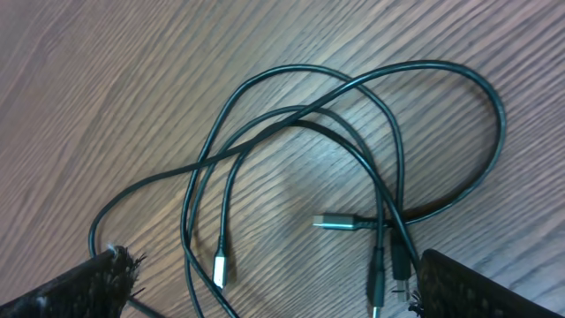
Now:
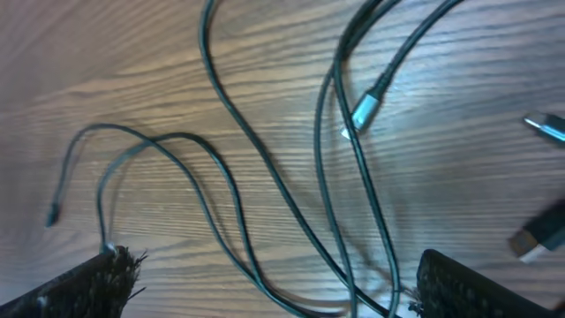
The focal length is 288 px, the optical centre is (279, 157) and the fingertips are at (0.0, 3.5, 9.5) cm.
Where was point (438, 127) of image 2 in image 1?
[276, 251]
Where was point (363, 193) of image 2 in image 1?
out of view
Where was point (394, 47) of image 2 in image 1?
[218, 214]
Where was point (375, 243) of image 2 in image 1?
out of view
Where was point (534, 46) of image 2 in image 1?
[290, 177]
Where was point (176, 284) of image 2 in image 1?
out of view
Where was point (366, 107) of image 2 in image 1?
[219, 266]
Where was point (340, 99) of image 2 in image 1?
[200, 270]
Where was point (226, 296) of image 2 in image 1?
out of view
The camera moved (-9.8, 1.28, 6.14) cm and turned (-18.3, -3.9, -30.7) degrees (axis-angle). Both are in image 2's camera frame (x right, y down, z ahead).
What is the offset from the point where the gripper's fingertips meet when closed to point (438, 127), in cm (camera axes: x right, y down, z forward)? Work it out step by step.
Same point in image 1: (276, 251)
Lens distortion: small
Corrected for the turn = (276, 251) rotated by (18.3, 3.9, 30.7) degrees = (273, 151)
Shift in x = 273 - 438 = -165 px
Pixels from centre = 273 - 279 = -6 px
Depth = (focal length × move right - pixels from centre × move ahead) / shift = (288 × (-9.8) - (-6) × 6.14) / (-165) = (-2822.4 - (-36.84)) / (-165) = -2785.56 / (-165) = 16.9 cm
Right of the camera = (x - centre x) × depth / focal length = (438 - 279) × 16.9 / 288 = 9.3 cm
Down from the camera = (y - centre y) × depth / focal length = (127 - 157) × 16.9 / 288 = -1.8 cm
From the fingertips = (right, down, depth) - fingertips = (9.3, -1.8, 16.9) - (0.0, 3.5, 9.5) = (9.3, -5.3, 7.4) cm
Is that point where the fingertips would close? no
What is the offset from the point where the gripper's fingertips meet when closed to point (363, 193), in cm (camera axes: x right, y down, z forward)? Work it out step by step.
Same point in image 1: out of view, so can't triangulate
Estimated depth ≈ 19.0 cm
Right of the camera = (x - centre x) × depth / focal length = (363 - 279) × 19.0 / 288 = 5.5 cm
Down from the camera = (y - centre y) × depth / focal length = (193 - 157) × 19.0 / 288 = 2.4 cm
From the fingertips = (right, down, depth) - fingertips = (5.5, 2.4, 19.0) - (0.0, 3.5, 9.5) = (5.5, -1.1, 9.5) cm
Is that point where the fingertips would close? no
